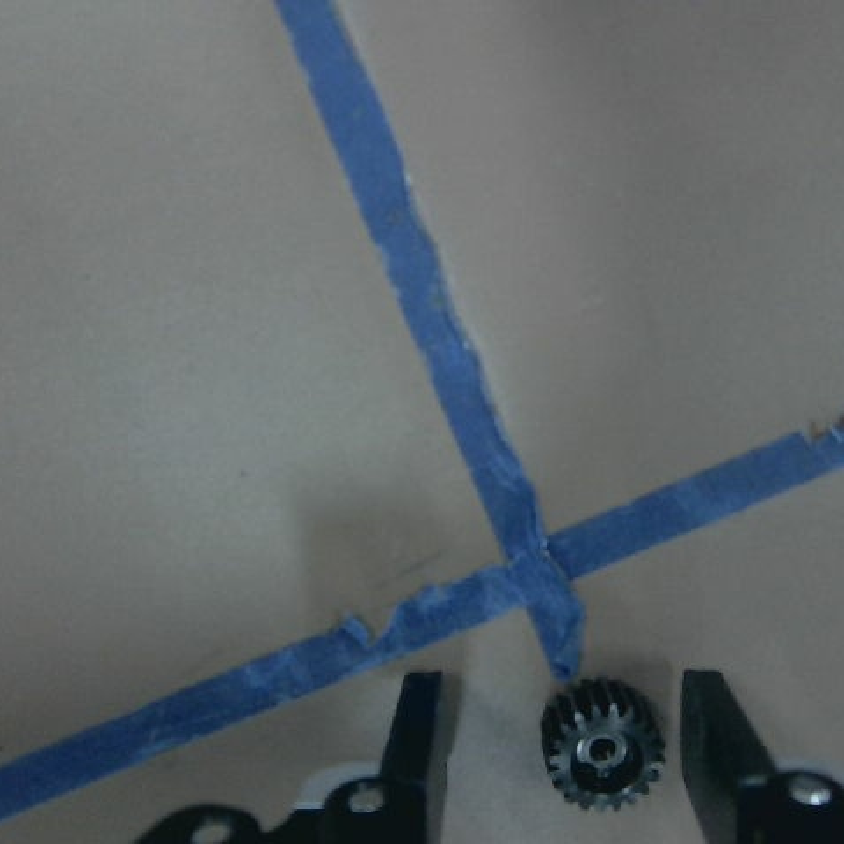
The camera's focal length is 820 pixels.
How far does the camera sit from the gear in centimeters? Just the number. 14.9
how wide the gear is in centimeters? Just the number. 2.1
